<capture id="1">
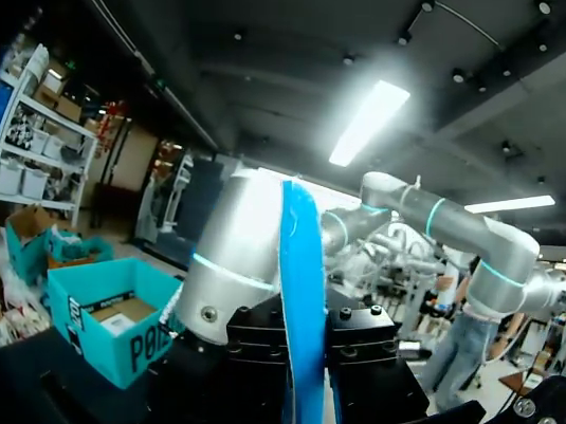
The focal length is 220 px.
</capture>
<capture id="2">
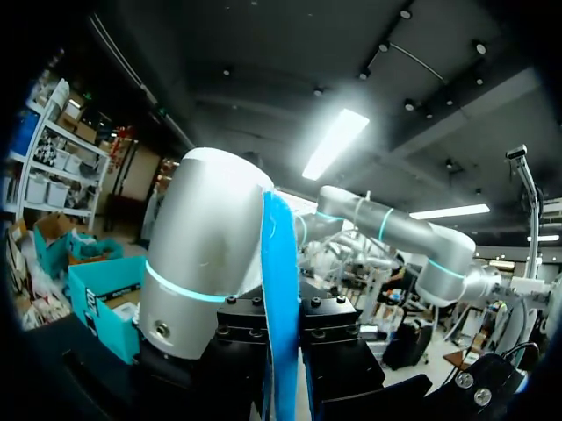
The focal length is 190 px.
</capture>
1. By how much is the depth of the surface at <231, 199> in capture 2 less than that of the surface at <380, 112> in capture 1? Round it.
5 feet
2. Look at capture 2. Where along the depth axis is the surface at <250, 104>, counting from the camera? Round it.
~8 feet
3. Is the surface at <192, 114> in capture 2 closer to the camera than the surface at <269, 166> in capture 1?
Yep
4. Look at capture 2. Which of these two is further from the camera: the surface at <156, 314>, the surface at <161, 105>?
The surface at <161, 105>
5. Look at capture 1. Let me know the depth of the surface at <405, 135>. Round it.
~9 feet
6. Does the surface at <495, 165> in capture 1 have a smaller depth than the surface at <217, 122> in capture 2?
Yep
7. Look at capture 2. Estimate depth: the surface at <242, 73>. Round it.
~6 feet
